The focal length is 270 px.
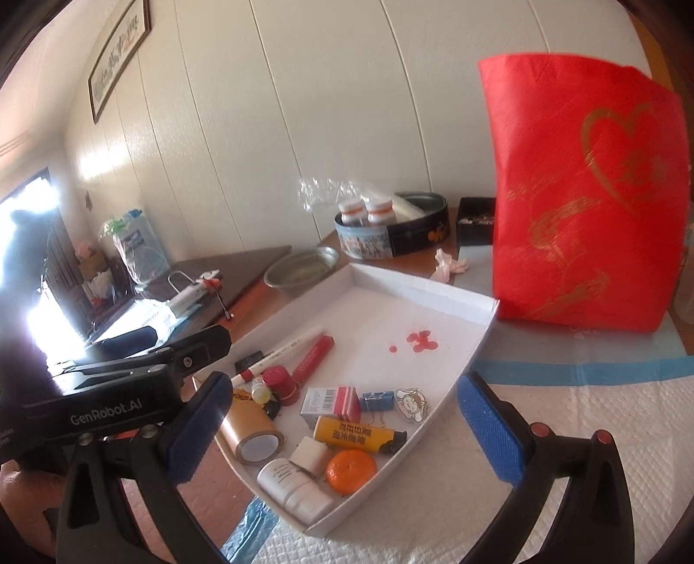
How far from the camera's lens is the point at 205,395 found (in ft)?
0.278

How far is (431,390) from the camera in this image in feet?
0.801

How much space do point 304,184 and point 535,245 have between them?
630mm

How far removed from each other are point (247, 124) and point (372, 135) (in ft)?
1.434

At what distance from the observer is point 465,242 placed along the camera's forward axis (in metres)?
0.443

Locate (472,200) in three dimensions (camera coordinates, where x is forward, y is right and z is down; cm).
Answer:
(54.6, 28.4, -18.9)

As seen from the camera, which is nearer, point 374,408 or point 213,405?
point 213,405

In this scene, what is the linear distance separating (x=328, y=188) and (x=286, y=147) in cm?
23.7

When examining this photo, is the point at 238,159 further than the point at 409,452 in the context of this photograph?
Yes

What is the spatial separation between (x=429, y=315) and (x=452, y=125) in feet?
1.647

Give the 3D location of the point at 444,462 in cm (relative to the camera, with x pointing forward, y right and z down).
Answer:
(17.6, 8.2, 15.0)

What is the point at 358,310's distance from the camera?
0.390 metres

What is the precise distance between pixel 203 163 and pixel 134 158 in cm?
70.8

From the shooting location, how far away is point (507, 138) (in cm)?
18.3

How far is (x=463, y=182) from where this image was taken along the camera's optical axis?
61.6cm

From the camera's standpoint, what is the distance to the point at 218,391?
0.093 metres

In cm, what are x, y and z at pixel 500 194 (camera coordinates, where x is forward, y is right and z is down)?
(22.5, 15.1, -8.7)

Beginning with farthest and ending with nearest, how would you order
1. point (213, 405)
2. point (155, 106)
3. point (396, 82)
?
1. point (155, 106)
2. point (396, 82)
3. point (213, 405)

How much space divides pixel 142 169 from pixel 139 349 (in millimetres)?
1508

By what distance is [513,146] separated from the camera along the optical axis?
0.599ft

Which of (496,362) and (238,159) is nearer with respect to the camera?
(496,362)

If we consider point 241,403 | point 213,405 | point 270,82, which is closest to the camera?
point 213,405

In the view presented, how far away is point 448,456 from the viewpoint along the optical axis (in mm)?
179
